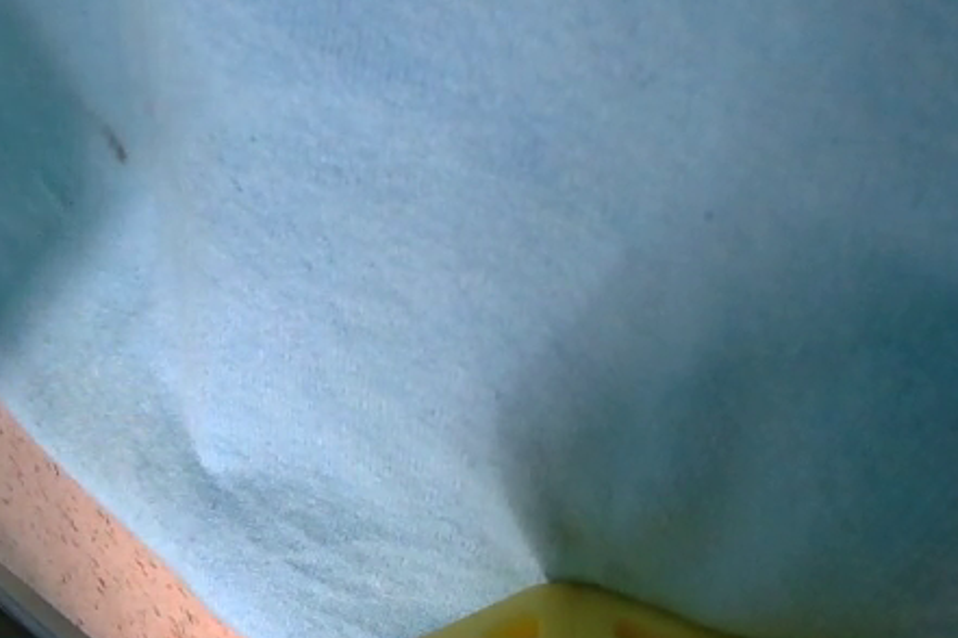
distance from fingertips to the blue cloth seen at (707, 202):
5.4 cm
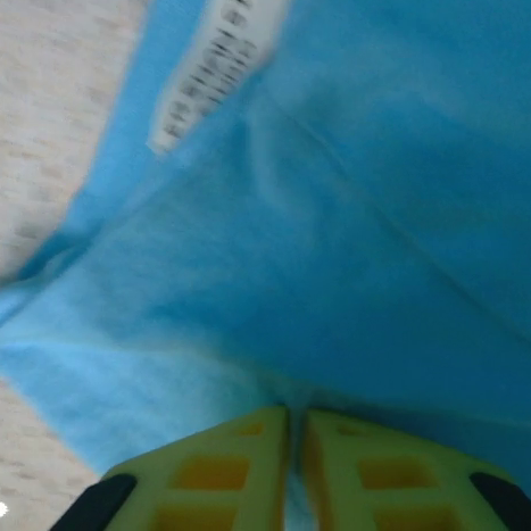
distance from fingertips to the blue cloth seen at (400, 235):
4.6 cm
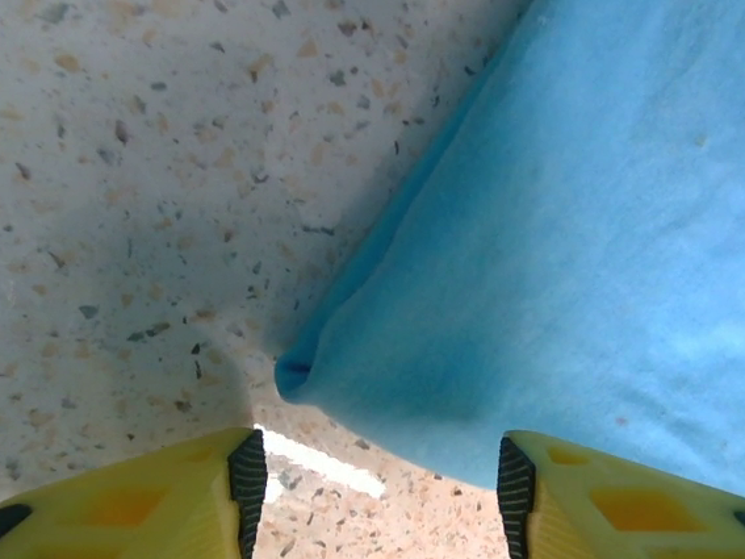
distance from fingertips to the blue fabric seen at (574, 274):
6.0 cm
